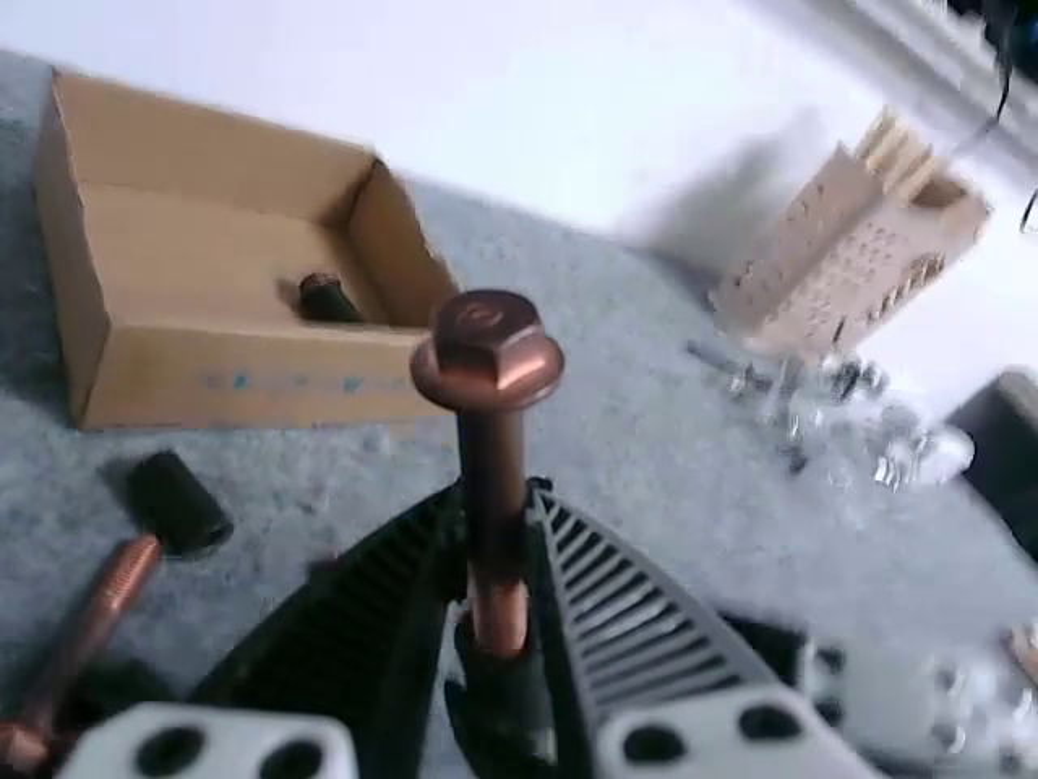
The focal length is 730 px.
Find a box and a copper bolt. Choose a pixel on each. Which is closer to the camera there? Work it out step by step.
Box: pixel (188, 215), depth ≈ 34.6 cm
Copper bolt: pixel (488, 361), depth ≈ 9.2 cm
Comparison: 9.2 < 34.6
Answer: copper bolt
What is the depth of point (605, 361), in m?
0.46
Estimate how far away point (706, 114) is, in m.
0.56
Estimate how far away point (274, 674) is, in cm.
8.3
